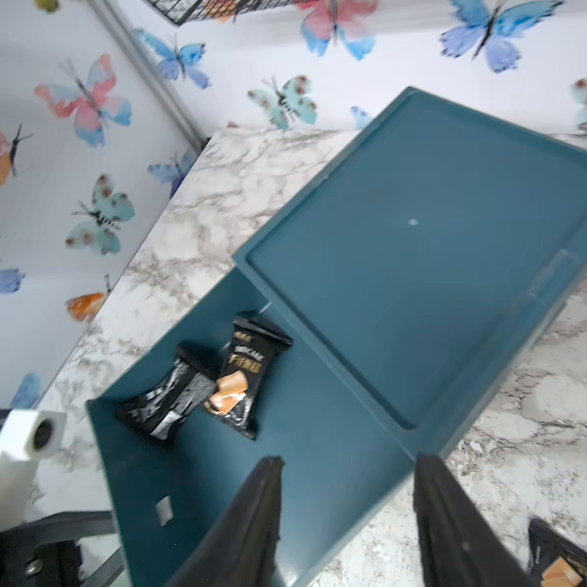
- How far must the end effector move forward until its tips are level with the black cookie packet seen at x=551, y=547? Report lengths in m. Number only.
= 0.104
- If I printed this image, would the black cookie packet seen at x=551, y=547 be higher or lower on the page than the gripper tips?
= lower
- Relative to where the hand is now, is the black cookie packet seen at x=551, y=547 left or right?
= right
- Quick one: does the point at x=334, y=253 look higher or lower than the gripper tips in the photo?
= higher
